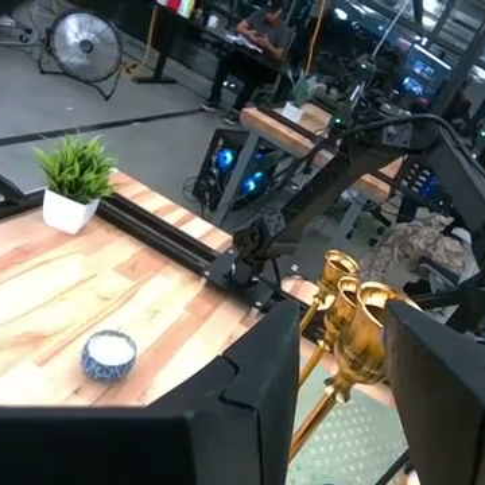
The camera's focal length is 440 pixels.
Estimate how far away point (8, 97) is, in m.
3.331
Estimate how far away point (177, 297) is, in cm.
76.7
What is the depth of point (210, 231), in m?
1.002
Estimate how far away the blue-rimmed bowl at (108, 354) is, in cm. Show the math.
Physical size ~ 6.7 cm
Edge pixels: (108, 330), (108, 381)
Size in the image = 381 - 330 = 51 px
Distance from the camera = focal length * physical size / size in the image = 440 * 6.7 / 51 = 57.8 cm
